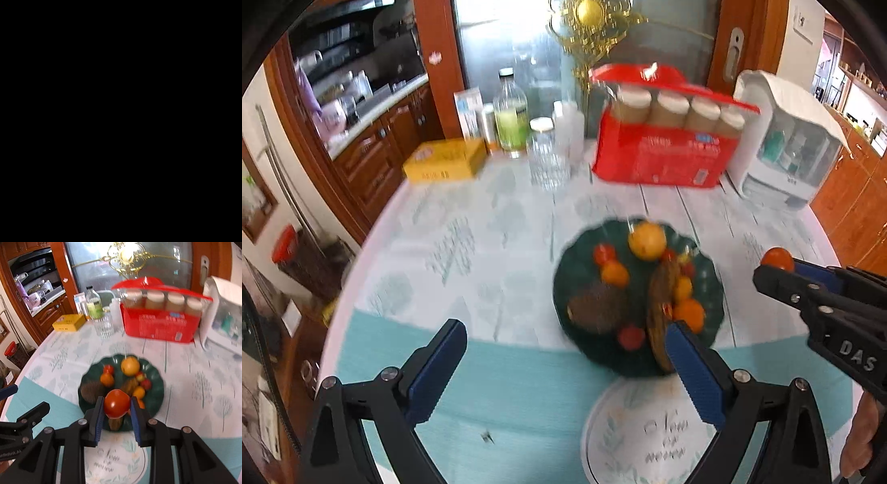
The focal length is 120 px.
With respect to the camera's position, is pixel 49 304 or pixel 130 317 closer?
pixel 130 317

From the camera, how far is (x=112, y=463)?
20.4 centimetres

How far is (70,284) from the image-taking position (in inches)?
19.93

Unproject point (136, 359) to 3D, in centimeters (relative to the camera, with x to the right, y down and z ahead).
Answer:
(4.9, -1.2, 36.4)

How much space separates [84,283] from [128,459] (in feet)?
2.56

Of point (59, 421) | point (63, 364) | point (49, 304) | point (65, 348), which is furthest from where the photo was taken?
point (49, 304)

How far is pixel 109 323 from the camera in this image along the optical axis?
0.45 meters

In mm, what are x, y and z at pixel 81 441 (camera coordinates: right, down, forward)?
(-25, 49, 57)

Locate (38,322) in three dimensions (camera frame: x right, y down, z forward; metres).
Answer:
(-0.978, -0.508, 1.070)

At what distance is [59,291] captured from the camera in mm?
1281

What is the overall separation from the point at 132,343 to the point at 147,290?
0.21 metres

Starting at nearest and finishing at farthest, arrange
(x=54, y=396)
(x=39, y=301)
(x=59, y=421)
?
(x=59, y=421), (x=54, y=396), (x=39, y=301)

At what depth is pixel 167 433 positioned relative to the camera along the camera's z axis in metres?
0.06

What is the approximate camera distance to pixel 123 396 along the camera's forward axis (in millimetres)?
110

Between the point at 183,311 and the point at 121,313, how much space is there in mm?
271

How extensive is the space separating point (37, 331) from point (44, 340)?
0.76 metres

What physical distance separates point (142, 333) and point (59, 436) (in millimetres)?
423

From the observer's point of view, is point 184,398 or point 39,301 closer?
point 184,398

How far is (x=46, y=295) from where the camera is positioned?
108.9cm

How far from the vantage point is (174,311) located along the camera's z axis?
0.31 m

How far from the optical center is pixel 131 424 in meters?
0.25

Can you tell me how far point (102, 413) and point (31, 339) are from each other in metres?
1.56

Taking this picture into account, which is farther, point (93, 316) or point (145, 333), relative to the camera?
point (93, 316)
